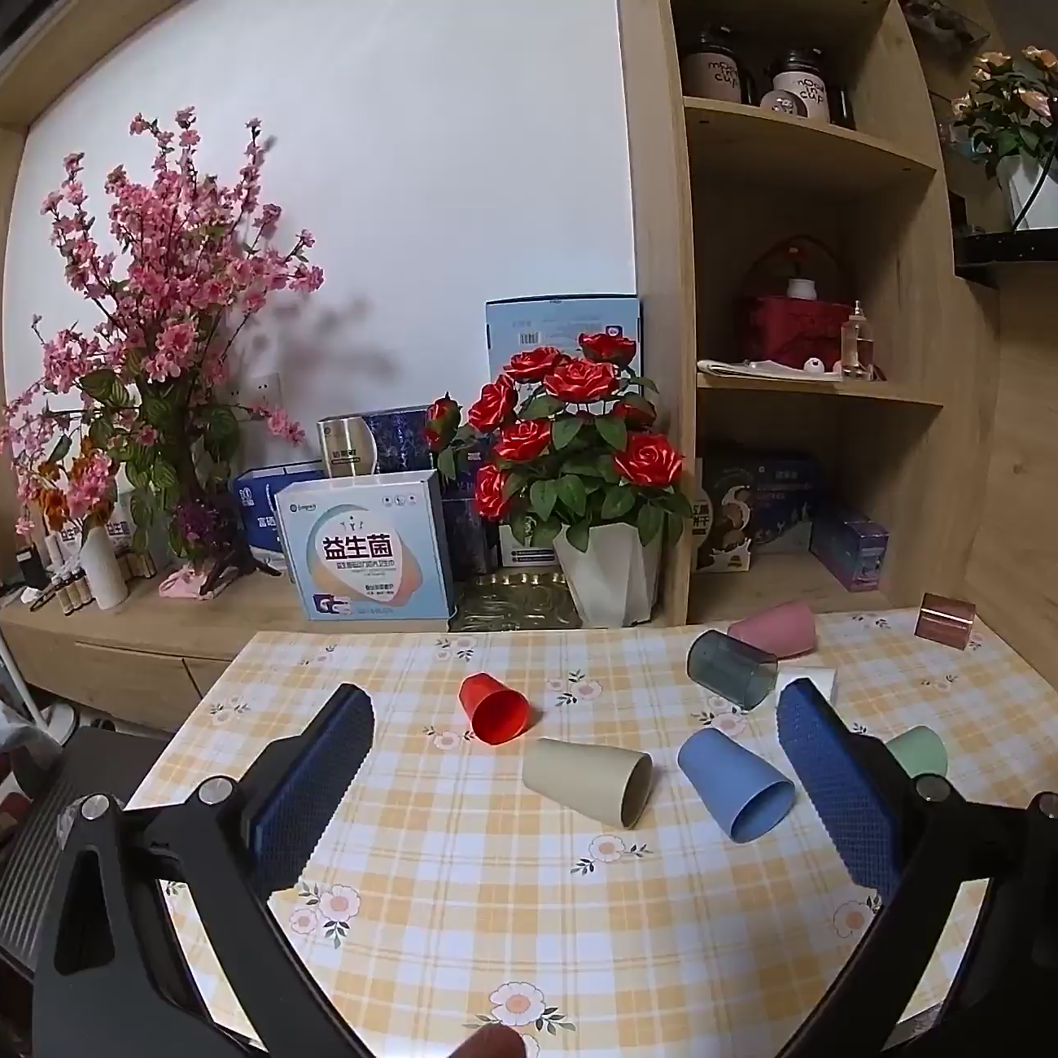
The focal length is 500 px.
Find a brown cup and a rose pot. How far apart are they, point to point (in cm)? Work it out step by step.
Brown cup: at (946, 621), depth ≈ 59.3 cm
Rose pot: at (605, 562), depth ≈ 68.7 cm
Offset across the image ≈ 52.7 cm
Depth offset = 68.7 − 59.3 = 9.4 cm
Distance = √(offset across the image² + depth offset²) = √(52.7² + 9.4²) = 53.5 cm
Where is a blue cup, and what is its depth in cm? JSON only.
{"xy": [735, 784], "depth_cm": 36.7}
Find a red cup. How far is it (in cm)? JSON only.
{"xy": [495, 709], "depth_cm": 52.6}
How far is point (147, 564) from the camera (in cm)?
96.8
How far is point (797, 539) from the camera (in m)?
0.97
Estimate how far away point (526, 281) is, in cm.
86.8
